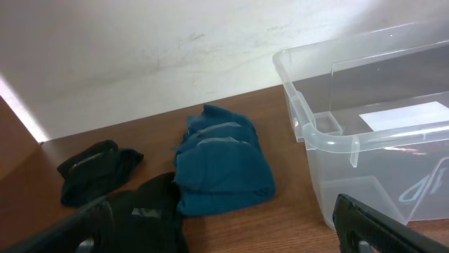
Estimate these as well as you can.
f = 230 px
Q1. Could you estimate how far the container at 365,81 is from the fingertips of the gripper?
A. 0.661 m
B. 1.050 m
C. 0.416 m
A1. C

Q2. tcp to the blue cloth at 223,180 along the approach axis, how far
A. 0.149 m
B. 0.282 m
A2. A

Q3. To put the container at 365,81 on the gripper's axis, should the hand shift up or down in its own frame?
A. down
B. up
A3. A

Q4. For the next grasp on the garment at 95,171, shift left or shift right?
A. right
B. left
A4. B

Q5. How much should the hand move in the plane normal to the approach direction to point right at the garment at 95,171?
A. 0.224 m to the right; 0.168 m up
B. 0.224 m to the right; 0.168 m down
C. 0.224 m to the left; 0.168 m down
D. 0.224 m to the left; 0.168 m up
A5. C

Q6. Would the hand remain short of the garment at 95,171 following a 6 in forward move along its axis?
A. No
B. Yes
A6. B

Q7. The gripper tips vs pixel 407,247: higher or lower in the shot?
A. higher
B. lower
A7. A

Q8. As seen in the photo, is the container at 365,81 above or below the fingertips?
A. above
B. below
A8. A

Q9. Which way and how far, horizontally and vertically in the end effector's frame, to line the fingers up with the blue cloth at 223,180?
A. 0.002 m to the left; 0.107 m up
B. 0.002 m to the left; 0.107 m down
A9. B

